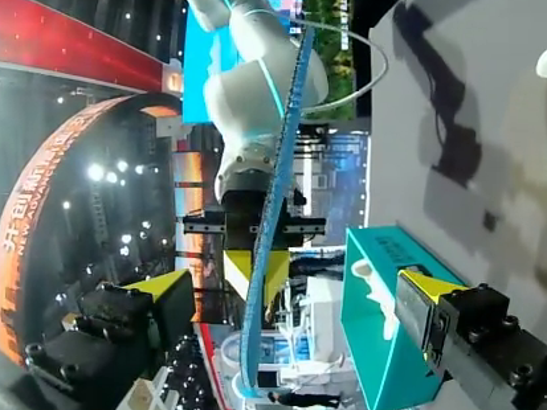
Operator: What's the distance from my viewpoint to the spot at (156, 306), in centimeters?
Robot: 8.6cm
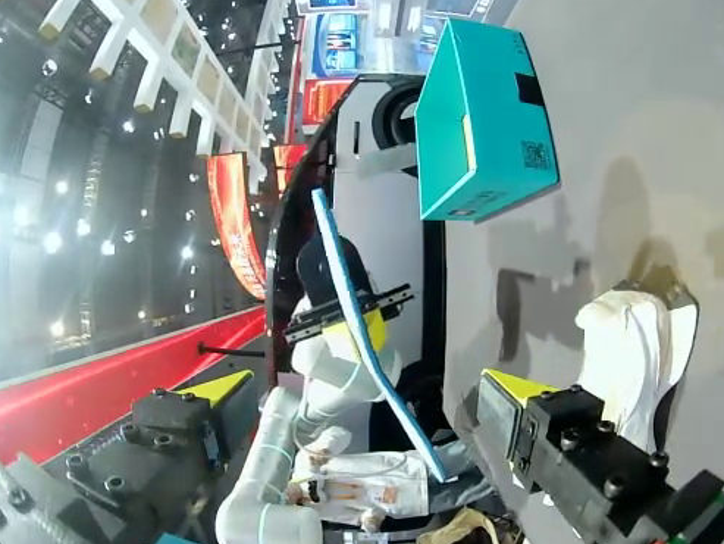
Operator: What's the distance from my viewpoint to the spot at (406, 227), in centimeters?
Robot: 270.7cm
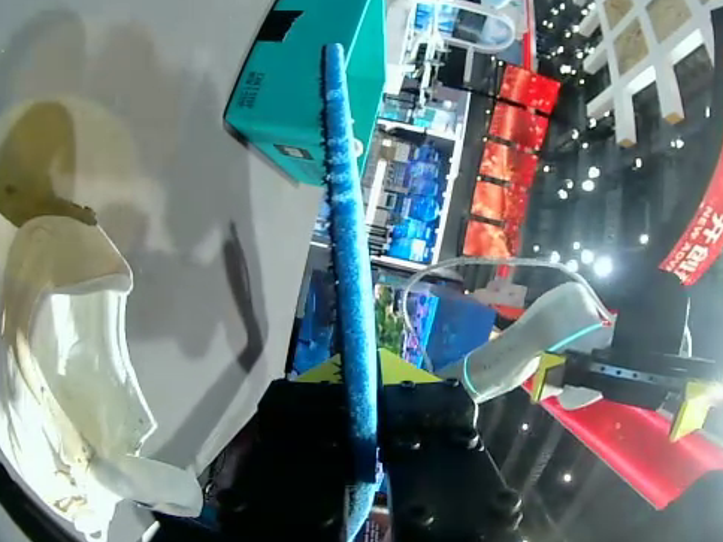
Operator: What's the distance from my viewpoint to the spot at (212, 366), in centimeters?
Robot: 48.0cm
